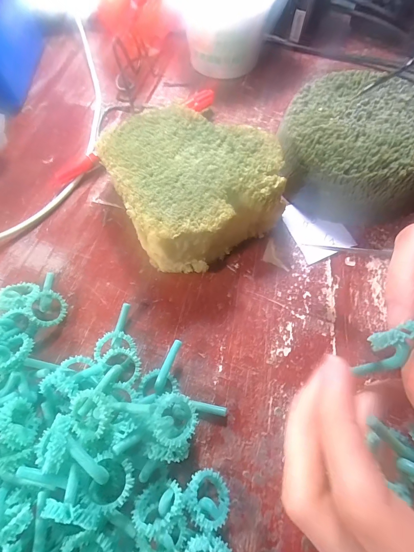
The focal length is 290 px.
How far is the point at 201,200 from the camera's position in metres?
0.16

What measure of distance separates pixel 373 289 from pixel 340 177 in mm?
72

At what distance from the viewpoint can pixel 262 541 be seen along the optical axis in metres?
0.13

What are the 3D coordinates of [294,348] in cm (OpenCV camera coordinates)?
(5.0, 4.1, 16.4)

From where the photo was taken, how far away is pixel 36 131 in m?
0.24

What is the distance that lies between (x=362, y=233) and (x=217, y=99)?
17.1 cm

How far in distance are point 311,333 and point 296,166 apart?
4.25 inches

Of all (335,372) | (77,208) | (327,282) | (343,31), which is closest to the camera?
(335,372)

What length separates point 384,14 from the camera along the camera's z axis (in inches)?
10.73

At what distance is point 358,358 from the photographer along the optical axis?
6.40 inches

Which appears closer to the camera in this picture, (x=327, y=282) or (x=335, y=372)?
(x=335, y=372)

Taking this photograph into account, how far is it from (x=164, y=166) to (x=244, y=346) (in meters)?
0.11

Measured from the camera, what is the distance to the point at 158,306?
176mm

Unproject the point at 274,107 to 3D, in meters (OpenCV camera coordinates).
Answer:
(0.060, -0.149, 0.256)

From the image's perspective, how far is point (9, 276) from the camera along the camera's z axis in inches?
7.27

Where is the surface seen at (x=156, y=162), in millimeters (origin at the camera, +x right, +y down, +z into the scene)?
(-30, -67, 171)

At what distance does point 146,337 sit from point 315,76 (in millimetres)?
286

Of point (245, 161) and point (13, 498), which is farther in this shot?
point (245, 161)

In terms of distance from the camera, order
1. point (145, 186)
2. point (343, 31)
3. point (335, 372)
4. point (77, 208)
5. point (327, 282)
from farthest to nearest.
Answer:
point (343, 31), point (77, 208), point (327, 282), point (145, 186), point (335, 372)

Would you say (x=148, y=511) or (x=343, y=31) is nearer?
(x=148, y=511)

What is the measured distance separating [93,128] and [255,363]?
0.744 ft

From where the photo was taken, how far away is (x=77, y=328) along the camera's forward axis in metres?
0.17

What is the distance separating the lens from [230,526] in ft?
0.43
